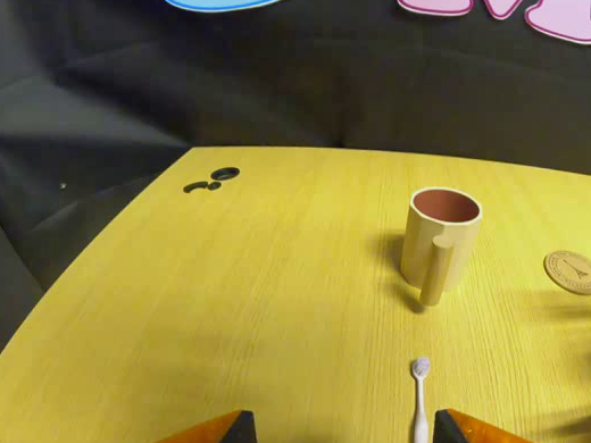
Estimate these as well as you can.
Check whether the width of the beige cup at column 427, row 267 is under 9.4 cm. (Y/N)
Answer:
Y.
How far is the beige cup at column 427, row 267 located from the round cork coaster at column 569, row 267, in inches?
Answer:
9.5 in.
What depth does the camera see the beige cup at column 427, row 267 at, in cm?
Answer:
33.4 cm.
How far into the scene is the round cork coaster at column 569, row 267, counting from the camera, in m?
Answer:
0.425 m.
